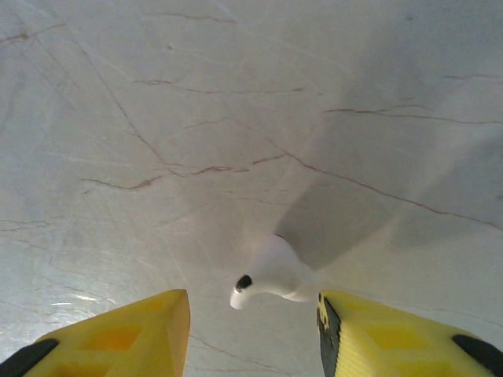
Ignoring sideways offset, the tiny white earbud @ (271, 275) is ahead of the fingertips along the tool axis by 0.4 in.
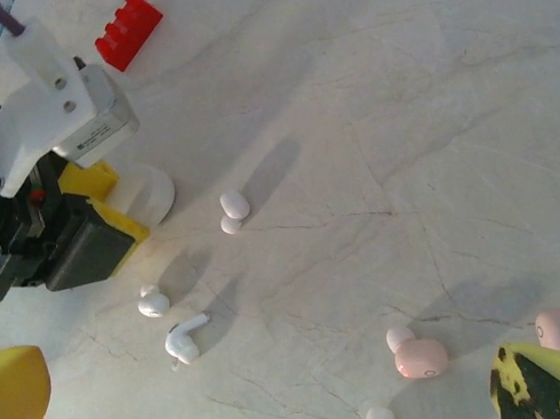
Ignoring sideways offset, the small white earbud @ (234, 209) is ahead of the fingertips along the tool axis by 6.9 in.
